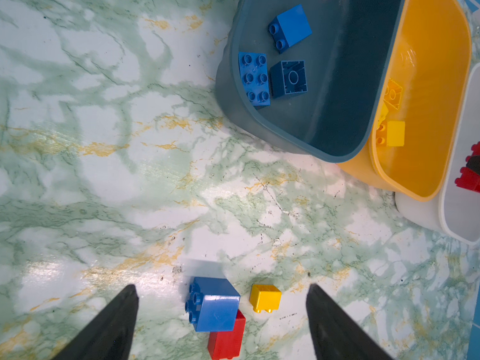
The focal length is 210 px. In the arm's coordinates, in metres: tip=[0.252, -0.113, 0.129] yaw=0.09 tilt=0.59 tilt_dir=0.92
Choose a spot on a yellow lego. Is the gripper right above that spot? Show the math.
Yellow lego: pixel (265, 295)
Going straight down, the gripper lands at: (165, 227)
Offset right in the image ≈ 0.106 m
Offset up in the image ≈ -0.081 m
Image right, in the arm's axes = (cos(yaw), sin(yaw)) = (cos(0.09), sin(0.09)) = (0.996, 0.090)
Image up, in the arm's axes = (-sin(yaw), cos(yaw)) = (-0.090, 0.996)
Move = offset right * image right + offset up * image up = 0.106 * (0.996, 0.090) + (-0.081) * (-0.090, 0.996) = (0.113, -0.071) m
Goal = tip + move = (0.252, -0.113) + (0.113, -0.071) = (0.365, -0.184) m
Distance to move = sqrt(0.113^2 + (-0.071)^2) = 0.133 m
Lined up (within 0.02 m)? 0.133 >= 0.02, so no
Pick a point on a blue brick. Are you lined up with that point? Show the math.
Blue brick: pixel (213, 303)
Going straight down, the gripper lands at: (165, 227)
Offset right in the image ≈ 0.036 m
Offset up in the image ≈ -0.062 m
Image right, in the arm's axes = (cos(yaw), sin(yaw)) = (cos(0.09), sin(0.09)) = (0.996, 0.090)
Image up, in the arm's axes = (-sin(yaw), cos(yaw)) = (-0.090, 0.996)
Move = offset right * image right + offset up * image up = 0.036 * (0.996, 0.090) + (-0.062) * (-0.090, 0.996) = (0.041, -0.059) m
Goal = tip + move = (0.252, -0.113) + (0.041, -0.059) = (0.293, -0.172) m
Distance to move = sqrt(0.041^2 + (-0.059)^2) = 0.072 m
Lined up (within 0.02 m)? 0.072 >= 0.02, so no
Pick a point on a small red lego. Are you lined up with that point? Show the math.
Small red lego: pixel (225, 341)
Going straight down, the gripper lands at: (165, 227)
Offset right in the image ≈ 0.057 m
Offset up in the image ≈ -0.115 m
Image right, in the arm's axes = (cos(yaw), sin(yaw)) = (cos(0.09), sin(0.09)) = (0.996, 0.090)
Image up, in the arm's axes = (-sin(yaw), cos(yaw)) = (-0.090, 0.996)
Move = offset right * image right + offset up * image up = 0.057 * (0.996, 0.090) + (-0.115) * (-0.090, 0.996) = (0.067, -0.109) m
Goal = tip + move = (0.252, -0.113) + (0.067, -0.109) = (0.319, -0.222) m
Distance to move = sqrt(0.067^2 + (-0.109)^2) = 0.128 m
Lined up (within 0.02 m)? 0.128 >= 0.02, so no
